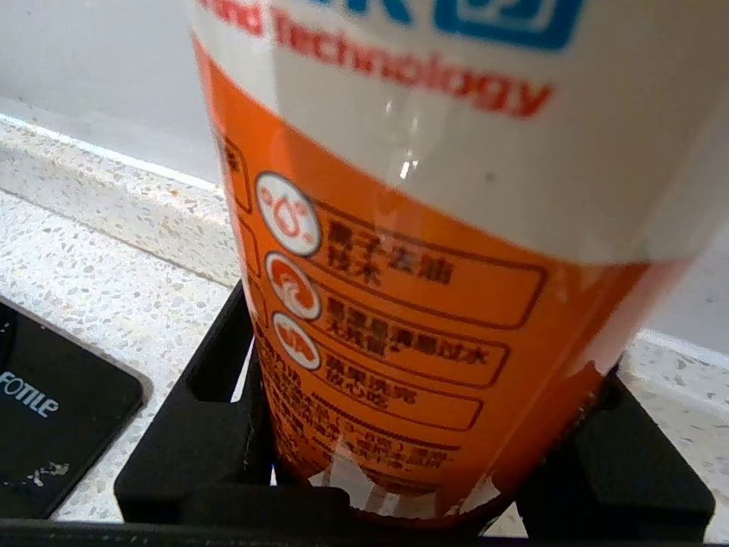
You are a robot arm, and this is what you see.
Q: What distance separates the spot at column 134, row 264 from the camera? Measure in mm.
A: It's roughly 230 mm from the lens.
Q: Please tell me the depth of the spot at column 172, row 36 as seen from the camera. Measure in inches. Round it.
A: It's roughly 6 in from the lens.
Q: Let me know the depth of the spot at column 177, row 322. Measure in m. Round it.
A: That's 0.21 m.
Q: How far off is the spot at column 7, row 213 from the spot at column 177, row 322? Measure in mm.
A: ~139 mm
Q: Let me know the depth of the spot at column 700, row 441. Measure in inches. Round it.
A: It's about 6 in away.
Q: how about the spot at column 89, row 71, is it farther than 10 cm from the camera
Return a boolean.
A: true
